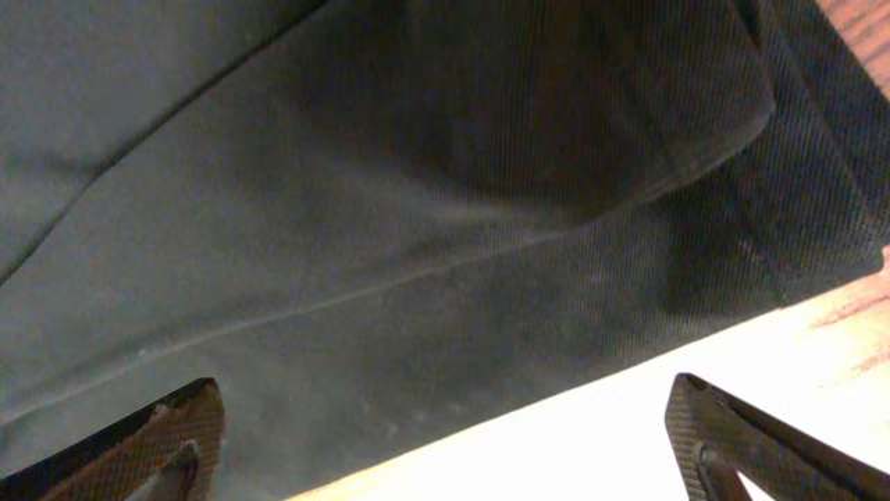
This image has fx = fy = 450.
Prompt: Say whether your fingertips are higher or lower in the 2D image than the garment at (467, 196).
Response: Lower

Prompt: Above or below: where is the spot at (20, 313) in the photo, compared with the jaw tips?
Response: Above

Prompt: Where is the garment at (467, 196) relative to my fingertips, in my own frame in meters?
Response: Right: 0.01 m, up: 0.03 m and forward: 0.05 m

